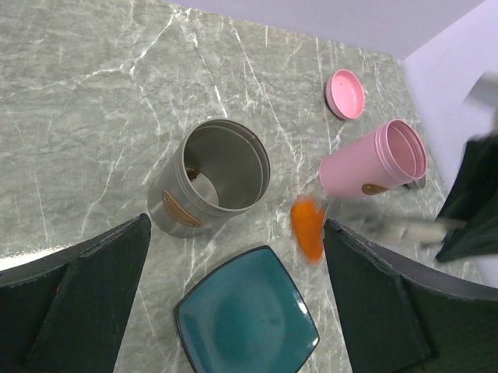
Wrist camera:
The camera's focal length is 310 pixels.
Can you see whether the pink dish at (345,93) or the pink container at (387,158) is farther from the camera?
The pink dish, by depth.
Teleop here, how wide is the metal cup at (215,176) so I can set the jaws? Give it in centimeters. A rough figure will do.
Just about 9 cm.
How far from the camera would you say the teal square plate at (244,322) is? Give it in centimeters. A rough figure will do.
Roughly 42 cm.
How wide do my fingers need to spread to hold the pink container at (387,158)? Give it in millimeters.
About 98 mm.
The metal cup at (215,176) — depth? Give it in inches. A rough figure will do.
It's 18 in away.
